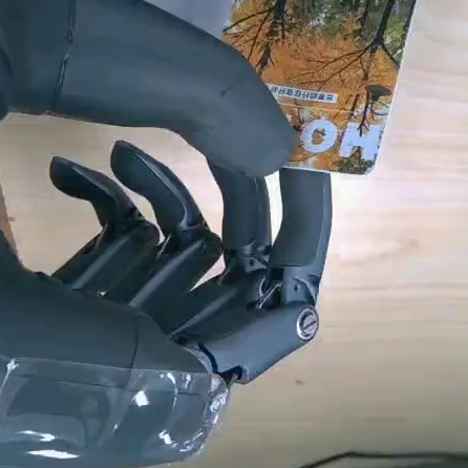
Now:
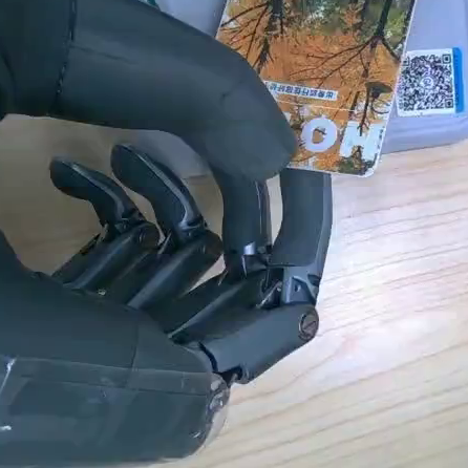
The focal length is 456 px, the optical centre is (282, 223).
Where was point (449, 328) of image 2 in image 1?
hidden
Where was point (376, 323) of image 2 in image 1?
hidden
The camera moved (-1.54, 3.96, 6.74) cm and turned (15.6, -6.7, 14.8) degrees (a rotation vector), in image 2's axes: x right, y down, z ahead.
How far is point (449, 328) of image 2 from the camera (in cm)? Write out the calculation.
Same point in image 1: hidden, so can't triangulate
Estimated depth ≈ 20.7 cm
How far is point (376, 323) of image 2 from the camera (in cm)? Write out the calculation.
Same point in image 1: hidden, so can't triangulate
Estimated depth ≈ 20.3 cm
